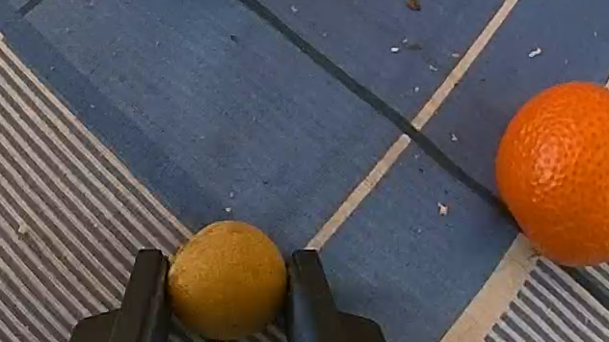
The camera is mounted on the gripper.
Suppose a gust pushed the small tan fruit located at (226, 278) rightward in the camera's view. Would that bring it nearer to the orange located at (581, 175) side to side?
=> yes
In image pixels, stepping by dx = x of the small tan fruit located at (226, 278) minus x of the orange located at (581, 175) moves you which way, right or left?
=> left
